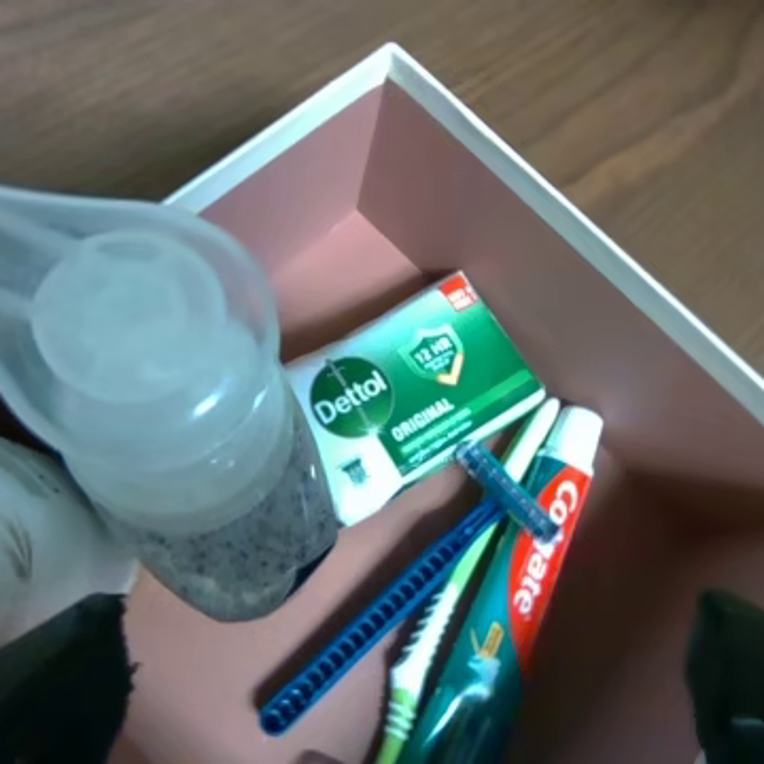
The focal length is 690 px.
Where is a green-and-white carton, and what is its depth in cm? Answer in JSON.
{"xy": [423, 383], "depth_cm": 23.3}
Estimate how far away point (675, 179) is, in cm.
31.6
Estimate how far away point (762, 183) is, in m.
0.324
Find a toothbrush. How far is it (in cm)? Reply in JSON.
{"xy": [410, 671], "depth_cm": 22.0}
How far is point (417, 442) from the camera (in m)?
0.228
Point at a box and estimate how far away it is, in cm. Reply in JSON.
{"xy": [376, 194], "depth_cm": 25.7}
